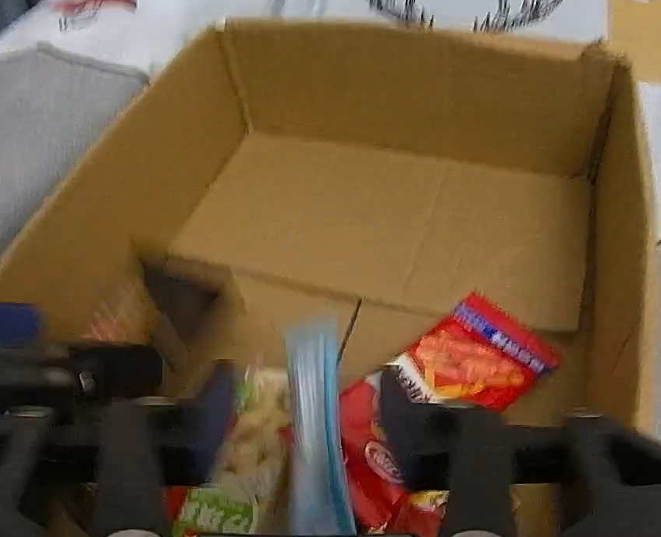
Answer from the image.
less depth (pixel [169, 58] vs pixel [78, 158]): pixel [78, 158]
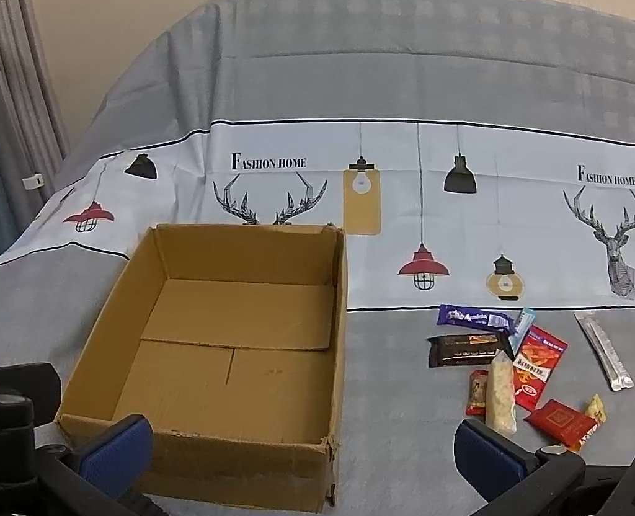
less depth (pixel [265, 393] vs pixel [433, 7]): pixel [265, 393]
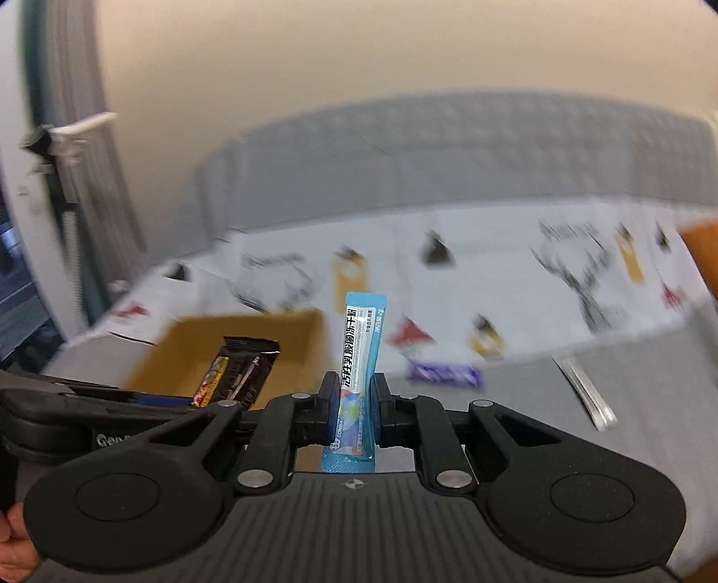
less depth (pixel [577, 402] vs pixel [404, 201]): pixel [577, 402]
